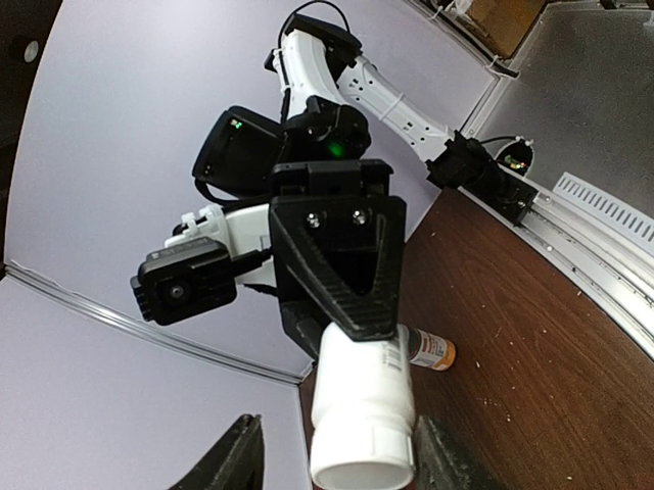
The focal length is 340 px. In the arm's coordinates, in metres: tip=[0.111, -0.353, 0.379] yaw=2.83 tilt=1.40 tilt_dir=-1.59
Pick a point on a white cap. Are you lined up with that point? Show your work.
White cap: at (366, 454)
Going straight down, the gripper lands at: (340, 432)
Gap right in the picture ≈ 0.015 m
Gap up in the picture ≈ -0.011 m
Picture right, in the arm's axes = (cos(yaw), sin(yaw)) = (cos(2.83), sin(2.83)) = (-0.952, 0.307)
Picture up, in the arm's axes = (-sin(yaw), cos(yaw)) = (-0.307, -0.952)
Move = gap right * picture right + gap up * picture up = 0.015 * (-0.952, 0.307) + (-0.011) * (-0.307, -0.952) = (-0.011, 0.015) m
Target = tip + move = (0.111, -0.353) + (-0.011, 0.015) = (0.100, -0.338) m
Distance to move = sqrt((-0.011)^2 + 0.015^2) = 0.019 m
Lined up (within 0.02 m)? 0.019 < 0.02, so yes
